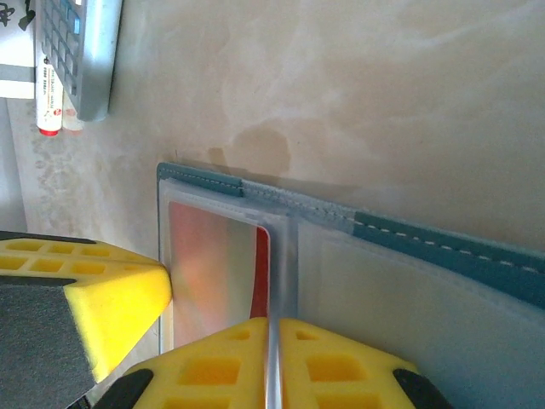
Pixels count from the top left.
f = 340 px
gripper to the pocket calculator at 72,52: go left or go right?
Left, judging by the image.

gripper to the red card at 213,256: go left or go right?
Left, judging by the image.

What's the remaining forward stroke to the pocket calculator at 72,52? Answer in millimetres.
About 109 mm along the axis.

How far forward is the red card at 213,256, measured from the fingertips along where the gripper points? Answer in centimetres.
Around 3.8 cm to go.

